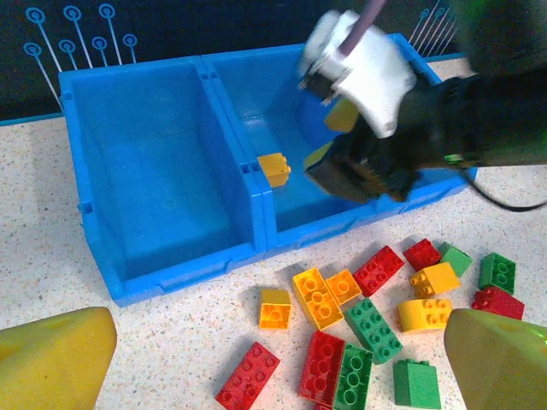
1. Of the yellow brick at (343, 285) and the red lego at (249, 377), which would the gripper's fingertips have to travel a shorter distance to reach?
the red lego
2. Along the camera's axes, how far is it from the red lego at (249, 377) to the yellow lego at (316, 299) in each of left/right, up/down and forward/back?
right 7.1 centimetres; up 6.0 centimetres; forward 5.6 centimetres
